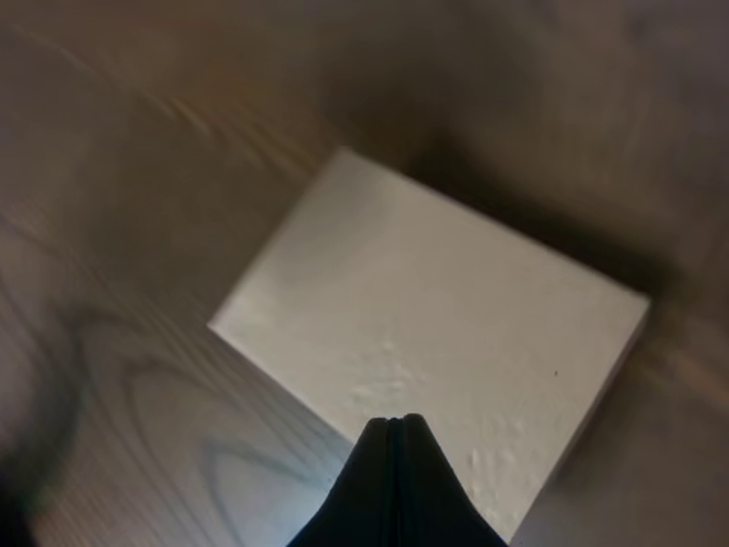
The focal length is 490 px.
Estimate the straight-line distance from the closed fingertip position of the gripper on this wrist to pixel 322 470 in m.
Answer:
0.28

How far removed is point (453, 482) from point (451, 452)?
174mm

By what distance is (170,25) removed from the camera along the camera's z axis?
56.5 centimetres

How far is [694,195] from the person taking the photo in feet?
1.05

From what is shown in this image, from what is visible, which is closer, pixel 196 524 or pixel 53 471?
pixel 196 524

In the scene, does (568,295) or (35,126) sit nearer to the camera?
(568,295)

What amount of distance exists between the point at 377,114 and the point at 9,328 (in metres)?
0.42

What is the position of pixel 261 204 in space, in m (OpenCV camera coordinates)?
(-0.090, -0.062, 0.446)

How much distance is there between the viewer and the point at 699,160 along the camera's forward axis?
32.6 centimetres

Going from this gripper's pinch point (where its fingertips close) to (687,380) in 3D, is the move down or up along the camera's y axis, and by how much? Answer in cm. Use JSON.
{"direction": "down", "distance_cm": 3.2}

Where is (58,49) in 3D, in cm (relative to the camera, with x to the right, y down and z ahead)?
(-37.5, -27.6, 62.6)

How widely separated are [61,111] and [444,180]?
470mm

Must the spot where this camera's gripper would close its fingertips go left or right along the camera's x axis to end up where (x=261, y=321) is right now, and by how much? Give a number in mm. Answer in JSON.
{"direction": "left", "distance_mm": 64}

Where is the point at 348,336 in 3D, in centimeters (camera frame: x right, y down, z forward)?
(-0.8, 3.4, 26.5)

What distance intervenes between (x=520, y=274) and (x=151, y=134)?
432 millimetres

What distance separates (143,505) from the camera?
0.40m

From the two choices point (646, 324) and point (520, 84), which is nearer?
point (646, 324)

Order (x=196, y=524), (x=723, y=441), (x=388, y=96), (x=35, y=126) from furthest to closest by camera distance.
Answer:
(x=35, y=126)
(x=388, y=96)
(x=196, y=524)
(x=723, y=441)

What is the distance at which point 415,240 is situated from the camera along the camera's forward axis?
271 millimetres

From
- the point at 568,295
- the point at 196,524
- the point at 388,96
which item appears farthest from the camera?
the point at 388,96

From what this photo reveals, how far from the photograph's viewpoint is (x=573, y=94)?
37.3 centimetres

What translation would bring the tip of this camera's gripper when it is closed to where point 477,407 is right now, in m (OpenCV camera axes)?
(0.048, 0.030, 0.137)

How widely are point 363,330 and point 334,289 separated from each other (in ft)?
0.10

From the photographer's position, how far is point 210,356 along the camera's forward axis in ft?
1.37

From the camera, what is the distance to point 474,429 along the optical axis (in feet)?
0.75

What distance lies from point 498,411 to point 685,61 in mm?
309

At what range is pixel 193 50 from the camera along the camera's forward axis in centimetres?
53.8
